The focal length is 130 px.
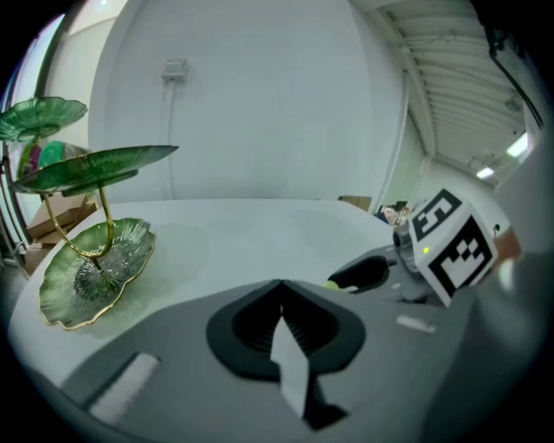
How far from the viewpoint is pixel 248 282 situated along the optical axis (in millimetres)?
185

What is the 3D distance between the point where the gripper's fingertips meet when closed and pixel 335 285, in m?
0.098

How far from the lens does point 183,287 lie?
0.151 metres

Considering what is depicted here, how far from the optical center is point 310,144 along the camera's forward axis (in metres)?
0.639

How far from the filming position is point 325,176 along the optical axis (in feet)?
2.604

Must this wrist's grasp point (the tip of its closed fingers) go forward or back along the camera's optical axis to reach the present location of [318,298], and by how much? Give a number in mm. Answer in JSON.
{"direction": "back", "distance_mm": 37}

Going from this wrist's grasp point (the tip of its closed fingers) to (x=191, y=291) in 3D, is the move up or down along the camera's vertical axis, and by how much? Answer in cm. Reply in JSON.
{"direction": "down", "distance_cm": 5.3}

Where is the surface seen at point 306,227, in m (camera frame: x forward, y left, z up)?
(0.370, -0.084, -0.031)

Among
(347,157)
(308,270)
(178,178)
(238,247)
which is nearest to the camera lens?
(308,270)

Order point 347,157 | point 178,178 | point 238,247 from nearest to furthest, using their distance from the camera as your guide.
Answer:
point 238,247
point 178,178
point 347,157

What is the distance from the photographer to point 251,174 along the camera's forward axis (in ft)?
1.901

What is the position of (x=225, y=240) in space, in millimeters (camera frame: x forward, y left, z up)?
(263, 111, -52)

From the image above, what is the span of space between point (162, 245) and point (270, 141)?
56.0 cm

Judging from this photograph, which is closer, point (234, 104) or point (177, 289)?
point (177, 289)

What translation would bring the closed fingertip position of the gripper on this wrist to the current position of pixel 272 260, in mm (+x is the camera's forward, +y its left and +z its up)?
(124, 18, -29)

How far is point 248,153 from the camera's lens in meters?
0.530

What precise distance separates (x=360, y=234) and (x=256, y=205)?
14.31 inches

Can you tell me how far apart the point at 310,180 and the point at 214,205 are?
1.831 ft

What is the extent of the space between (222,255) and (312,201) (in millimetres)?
491

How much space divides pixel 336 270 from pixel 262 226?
0.204 meters

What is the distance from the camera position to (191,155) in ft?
1.414

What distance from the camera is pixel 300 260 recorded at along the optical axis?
246 millimetres

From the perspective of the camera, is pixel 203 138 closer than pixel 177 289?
No

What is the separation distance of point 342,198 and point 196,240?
1.024 meters

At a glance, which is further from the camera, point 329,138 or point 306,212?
point 329,138

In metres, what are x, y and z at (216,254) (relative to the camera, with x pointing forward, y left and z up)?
(0.224, 0.113, -0.071)

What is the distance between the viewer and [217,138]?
44.6 cm
